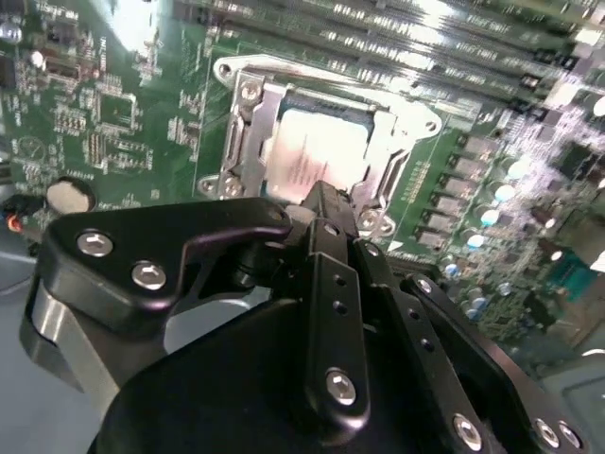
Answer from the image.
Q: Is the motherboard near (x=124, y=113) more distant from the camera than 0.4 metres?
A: no
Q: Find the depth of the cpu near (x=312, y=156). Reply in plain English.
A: 0.172 metres, roughly.
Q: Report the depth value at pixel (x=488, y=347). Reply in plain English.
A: Its depth is about 0.101 metres.
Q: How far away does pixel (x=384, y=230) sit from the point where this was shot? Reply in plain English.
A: That's 0.201 metres.
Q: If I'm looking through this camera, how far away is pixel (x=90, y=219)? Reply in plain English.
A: Its depth is about 0.075 metres.
